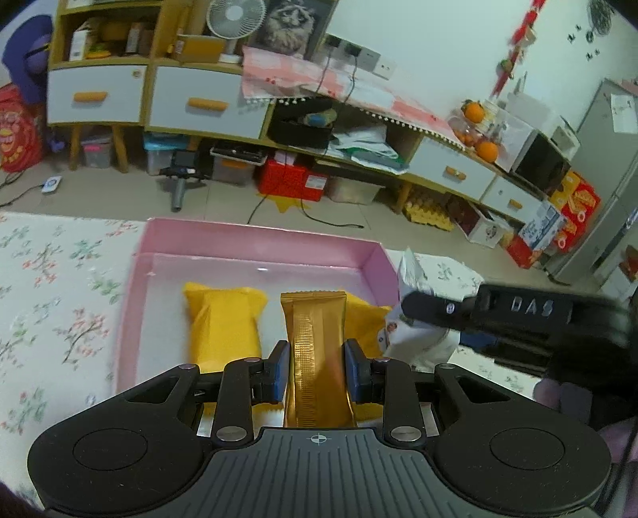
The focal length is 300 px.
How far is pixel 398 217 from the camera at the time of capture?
1220mm

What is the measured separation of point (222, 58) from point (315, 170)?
50.0 cm

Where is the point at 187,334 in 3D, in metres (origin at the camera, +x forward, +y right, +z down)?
(0.226, -0.109, 0.049)

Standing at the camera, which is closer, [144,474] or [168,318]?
[144,474]

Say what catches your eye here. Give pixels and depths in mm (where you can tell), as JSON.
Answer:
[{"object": "long wooden cabinet", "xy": [199, 104], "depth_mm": 709}, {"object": "gold foil snack bar", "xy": [314, 346], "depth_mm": 147}, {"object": "pink box", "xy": [255, 238], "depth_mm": 289}, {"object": "floral tablecloth", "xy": [52, 302]}]

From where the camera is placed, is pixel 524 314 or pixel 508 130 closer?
pixel 524 314

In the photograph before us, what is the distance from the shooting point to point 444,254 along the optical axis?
1.16 m

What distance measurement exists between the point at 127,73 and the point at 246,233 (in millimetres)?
768

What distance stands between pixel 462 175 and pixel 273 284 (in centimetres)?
111.8

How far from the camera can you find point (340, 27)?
2.678 ft

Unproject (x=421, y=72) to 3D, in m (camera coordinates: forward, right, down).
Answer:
(0.998, 0.432, -0.861)

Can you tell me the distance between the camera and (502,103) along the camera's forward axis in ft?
3.61

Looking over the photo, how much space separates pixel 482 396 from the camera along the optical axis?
0.07m

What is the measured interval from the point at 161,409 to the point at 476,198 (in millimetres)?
1433

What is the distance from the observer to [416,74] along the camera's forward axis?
1.00 m

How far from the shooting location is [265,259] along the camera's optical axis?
30.9cm

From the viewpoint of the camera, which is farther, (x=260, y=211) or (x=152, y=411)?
(x=260, y=211)

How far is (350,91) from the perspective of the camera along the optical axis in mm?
804
